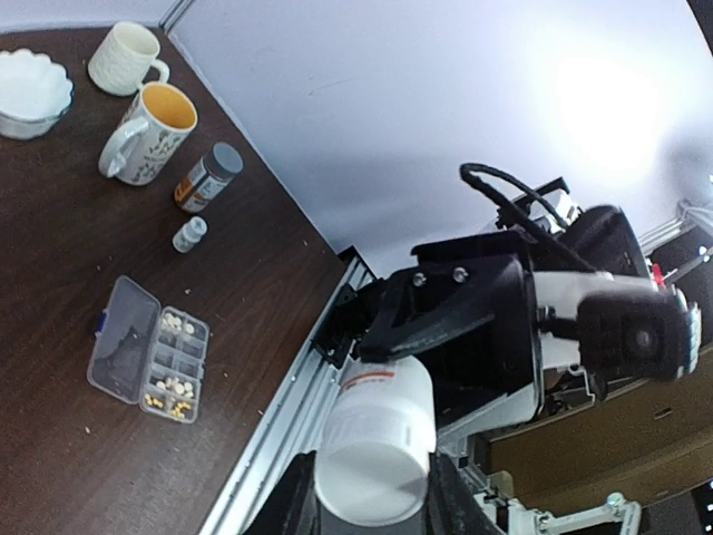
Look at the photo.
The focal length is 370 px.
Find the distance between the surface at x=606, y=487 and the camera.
1.92 m
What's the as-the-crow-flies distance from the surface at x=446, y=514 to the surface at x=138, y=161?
0.49 m
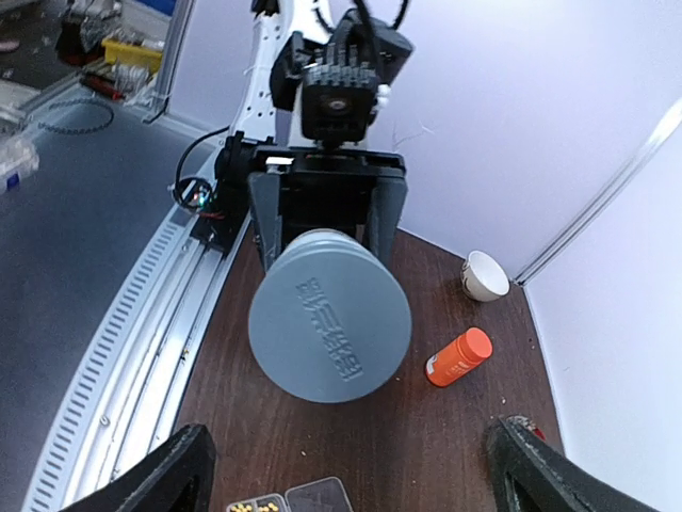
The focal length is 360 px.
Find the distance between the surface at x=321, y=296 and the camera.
0.11 m
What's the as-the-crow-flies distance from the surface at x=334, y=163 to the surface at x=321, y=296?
0.13 m
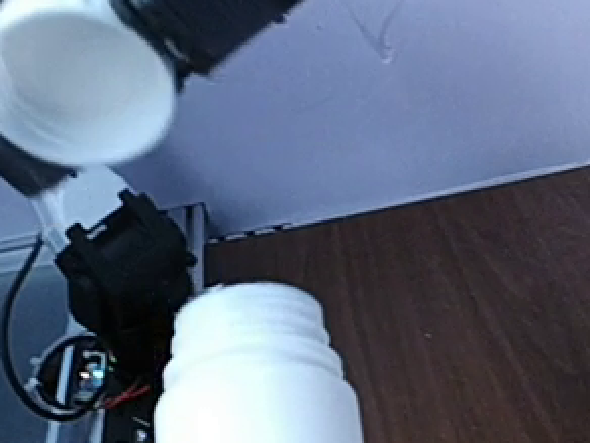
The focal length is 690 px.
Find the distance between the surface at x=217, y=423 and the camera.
0.09 m
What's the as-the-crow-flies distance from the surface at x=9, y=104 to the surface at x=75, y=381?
0.50 m
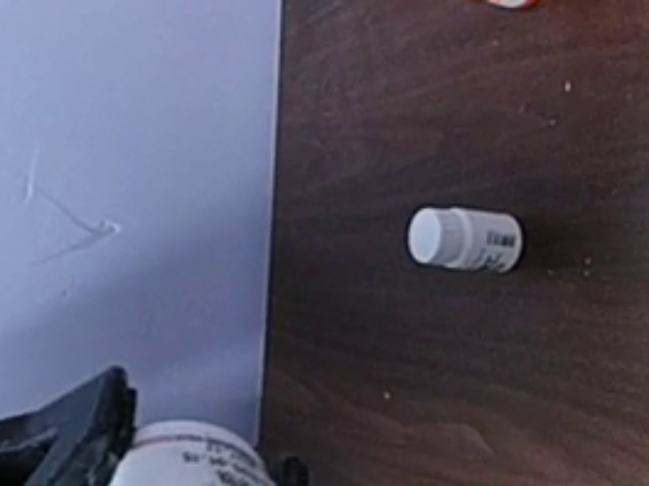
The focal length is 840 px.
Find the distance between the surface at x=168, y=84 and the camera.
0.77 m
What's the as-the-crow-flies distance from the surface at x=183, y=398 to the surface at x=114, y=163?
0.23 m
